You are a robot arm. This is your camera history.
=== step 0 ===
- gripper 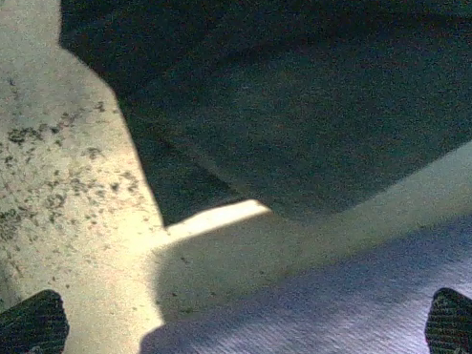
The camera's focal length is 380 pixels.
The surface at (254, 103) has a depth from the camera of 11 cm.
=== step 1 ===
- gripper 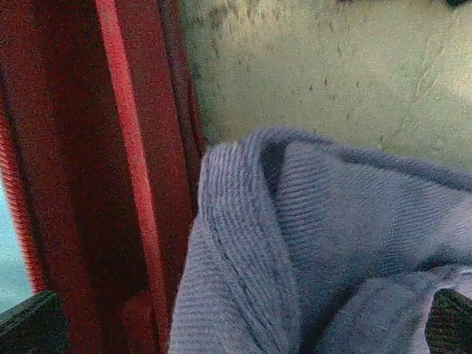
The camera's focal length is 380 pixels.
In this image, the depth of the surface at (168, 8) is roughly 18 cm.
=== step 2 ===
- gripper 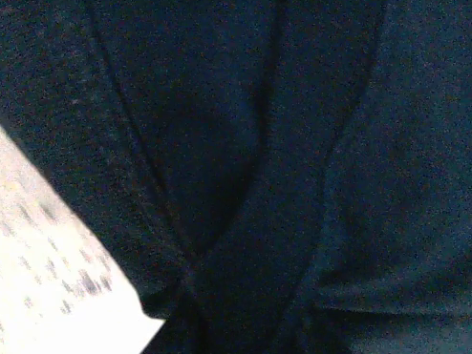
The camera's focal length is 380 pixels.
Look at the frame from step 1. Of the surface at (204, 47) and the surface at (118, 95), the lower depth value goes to the surface at (118, 95).
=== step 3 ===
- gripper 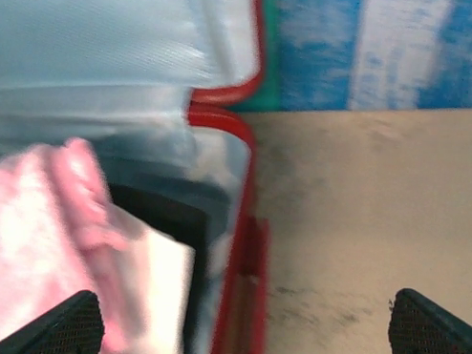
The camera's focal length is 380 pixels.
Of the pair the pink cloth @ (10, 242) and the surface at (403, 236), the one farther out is the surface at (403, 236).
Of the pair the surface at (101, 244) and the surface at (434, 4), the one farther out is the surface at (434, 4).
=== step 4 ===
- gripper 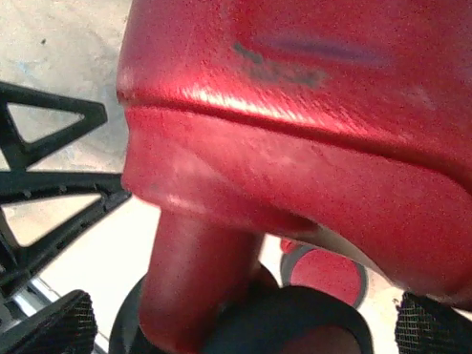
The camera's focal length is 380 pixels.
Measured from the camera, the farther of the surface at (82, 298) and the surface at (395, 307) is the surface at (395, 307).
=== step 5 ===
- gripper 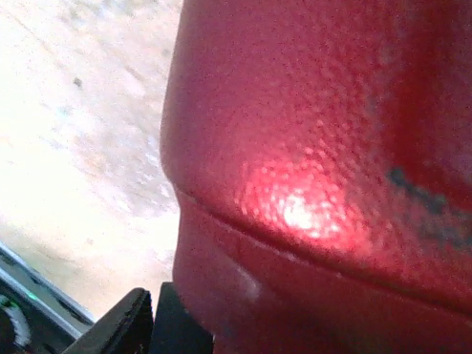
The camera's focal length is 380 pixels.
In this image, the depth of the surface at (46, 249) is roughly 35 cm.
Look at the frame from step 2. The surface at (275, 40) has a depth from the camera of 8 cm.
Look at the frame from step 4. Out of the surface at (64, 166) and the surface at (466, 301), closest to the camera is the surface at (466, 301).
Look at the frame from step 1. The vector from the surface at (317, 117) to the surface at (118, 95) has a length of 11 cm.
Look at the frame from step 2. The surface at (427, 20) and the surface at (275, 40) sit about 4 cm from each other.
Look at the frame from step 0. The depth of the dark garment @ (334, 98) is 11 cm.
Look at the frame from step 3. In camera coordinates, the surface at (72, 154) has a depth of 29 cm.
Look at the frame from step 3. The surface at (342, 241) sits 39 cm from the camera.
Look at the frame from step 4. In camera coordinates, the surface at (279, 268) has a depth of 29 cm.
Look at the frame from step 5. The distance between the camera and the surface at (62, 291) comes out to 35 cm.
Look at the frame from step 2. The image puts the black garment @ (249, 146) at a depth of 8 cm.
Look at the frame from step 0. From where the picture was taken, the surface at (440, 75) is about 11 cm away.
